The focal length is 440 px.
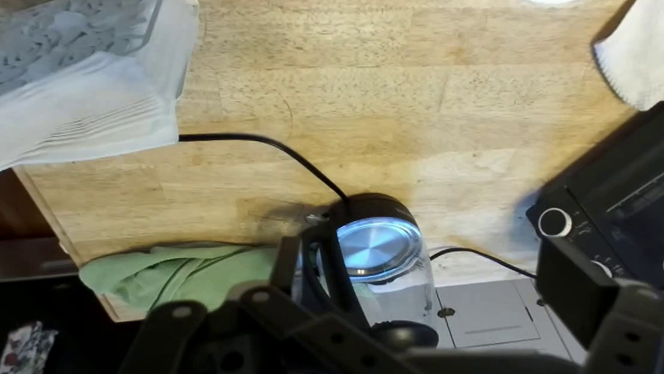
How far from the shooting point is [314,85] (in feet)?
1.576

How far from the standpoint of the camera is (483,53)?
0.480 meters

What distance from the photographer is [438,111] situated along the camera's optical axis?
529mm

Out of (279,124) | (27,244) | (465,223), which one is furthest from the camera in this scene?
(27,244)

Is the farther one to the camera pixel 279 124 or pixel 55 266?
pixel 55 266

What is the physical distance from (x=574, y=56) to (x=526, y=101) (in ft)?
0.225

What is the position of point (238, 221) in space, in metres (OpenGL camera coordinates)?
(-0.132, -0.049, -0.624)

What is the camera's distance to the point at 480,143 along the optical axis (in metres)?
0.579

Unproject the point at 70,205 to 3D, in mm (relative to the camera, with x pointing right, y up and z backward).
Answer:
(-327, -23, -557)

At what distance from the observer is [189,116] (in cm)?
48.6

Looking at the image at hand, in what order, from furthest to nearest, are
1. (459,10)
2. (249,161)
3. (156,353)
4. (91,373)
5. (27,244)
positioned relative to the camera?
(27,244) → (91,373) → (249,161) → (459,10) → (156,353)

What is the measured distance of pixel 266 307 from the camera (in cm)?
11.1

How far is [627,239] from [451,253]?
0.877 ft

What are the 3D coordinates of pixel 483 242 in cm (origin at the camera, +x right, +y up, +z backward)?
(26.0, -9.5, -75.0)

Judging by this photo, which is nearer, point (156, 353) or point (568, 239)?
point (156, 353)

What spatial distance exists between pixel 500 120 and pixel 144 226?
49.0cm

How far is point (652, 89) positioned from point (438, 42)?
0.282 meters

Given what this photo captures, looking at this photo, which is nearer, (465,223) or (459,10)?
(459,10)

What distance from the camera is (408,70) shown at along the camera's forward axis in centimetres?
48.3

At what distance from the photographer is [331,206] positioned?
24.62 inches

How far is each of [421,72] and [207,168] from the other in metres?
0.278

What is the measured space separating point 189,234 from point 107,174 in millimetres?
144

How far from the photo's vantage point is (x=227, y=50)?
1.434 feet
